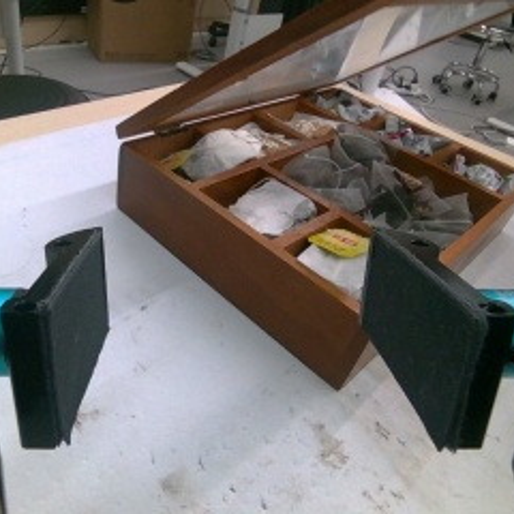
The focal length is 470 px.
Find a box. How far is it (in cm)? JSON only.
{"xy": [140, 28], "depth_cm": 241.9}
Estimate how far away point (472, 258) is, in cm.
33.5
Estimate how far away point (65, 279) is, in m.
0.09
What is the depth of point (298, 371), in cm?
24.6
